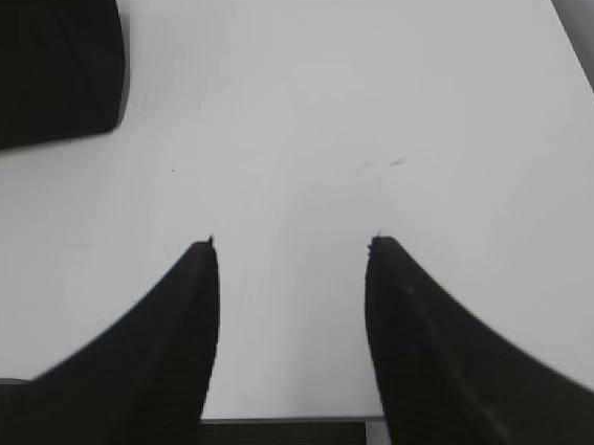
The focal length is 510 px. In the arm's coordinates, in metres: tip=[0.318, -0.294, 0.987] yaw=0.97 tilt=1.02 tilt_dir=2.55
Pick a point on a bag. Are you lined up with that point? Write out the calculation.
Bag: pixel (36, 37)
Going straight down, the gripper lands at: (300, 424)
Offset right in the picture ≈ -0.165 m
Offset up in the picture ≈ 0.218 m
Picture right, in the arm's axes = (cos(yaw), sin(yaw)) = (cos(0.97), sin(0.97)) = (0.565, 0.825)
Picture up, in the arm's axes = (-sin(yaw), cos(yaw)) = (-0.825, 0.565)
Move = offset right × picture right + offset up × picture up = -0.165 × (0.565, 0.825) + 0.218 × (-0.825, 0.565) = (-0.273, -0.013) m
New position = tip + move = (0.318, -0.294) + (-0.273, -0.013) = (0.045, -0.307) m
Length of the move = √((-0.273)² + (-0.013)²) = 0.273 m
Lined up (within 0.02 m)? 0.273 ≥ 0.02, so no
